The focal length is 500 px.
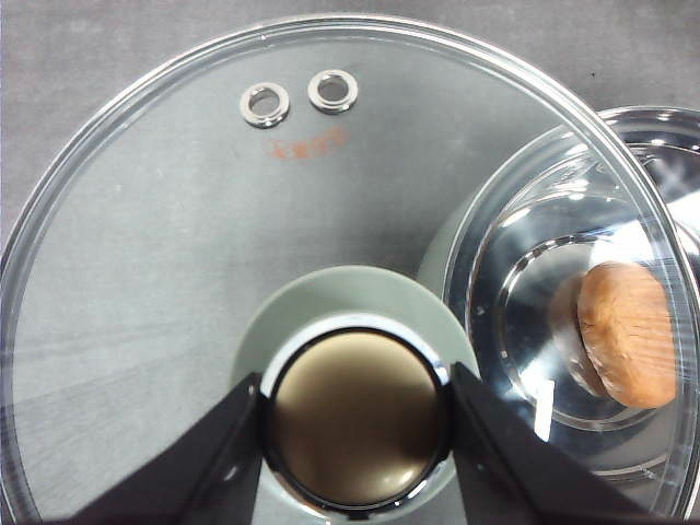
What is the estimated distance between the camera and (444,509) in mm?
69

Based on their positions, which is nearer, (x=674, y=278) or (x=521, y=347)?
(x=674, y=278)

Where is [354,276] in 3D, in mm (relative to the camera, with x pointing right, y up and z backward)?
(-2, -3, -111)

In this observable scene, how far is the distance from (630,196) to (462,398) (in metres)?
0.123

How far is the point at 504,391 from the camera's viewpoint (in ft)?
1.143

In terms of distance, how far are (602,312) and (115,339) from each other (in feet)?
1.153

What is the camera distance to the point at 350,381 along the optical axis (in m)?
0.091

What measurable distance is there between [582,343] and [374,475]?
1.001ft

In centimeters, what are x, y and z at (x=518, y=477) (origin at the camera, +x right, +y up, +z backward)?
(2.1, -2.9, -6.7)

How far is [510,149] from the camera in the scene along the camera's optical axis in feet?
1.302

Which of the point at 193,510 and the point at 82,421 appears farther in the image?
the point at 82,421

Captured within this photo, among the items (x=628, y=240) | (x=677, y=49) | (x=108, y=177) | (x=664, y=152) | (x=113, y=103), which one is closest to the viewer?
(x=113, y=103)

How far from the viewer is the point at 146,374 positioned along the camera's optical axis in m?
0.387

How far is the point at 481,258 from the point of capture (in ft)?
0.910

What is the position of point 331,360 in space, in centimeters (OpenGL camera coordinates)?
(-0.6, -1.8, -9.2)

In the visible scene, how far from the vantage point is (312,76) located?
387 millimetres

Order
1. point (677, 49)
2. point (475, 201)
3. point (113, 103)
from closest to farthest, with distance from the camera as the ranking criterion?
1. point (113, 103)
2. point (475, 201)
3. point (677, 49)

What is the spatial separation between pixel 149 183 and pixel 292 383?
1.185 feet

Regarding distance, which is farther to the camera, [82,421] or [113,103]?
[82,421]

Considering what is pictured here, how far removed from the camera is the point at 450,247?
262 mm

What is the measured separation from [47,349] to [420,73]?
0.362m

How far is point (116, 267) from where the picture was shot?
39.7 centimetres

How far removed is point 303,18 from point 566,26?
0.356 metres
